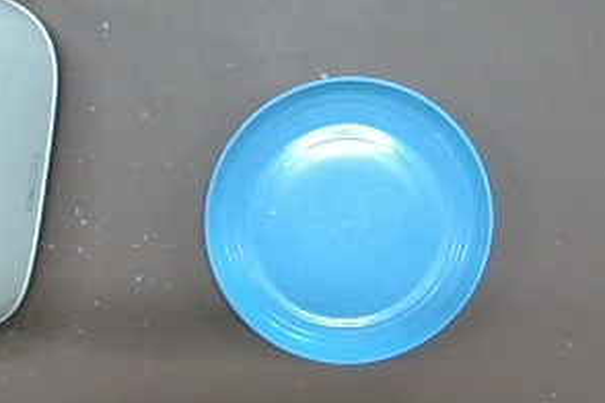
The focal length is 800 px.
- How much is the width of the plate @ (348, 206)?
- About 198 millimetres.
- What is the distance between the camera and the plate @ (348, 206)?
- I'd estimate 563 millimetres.
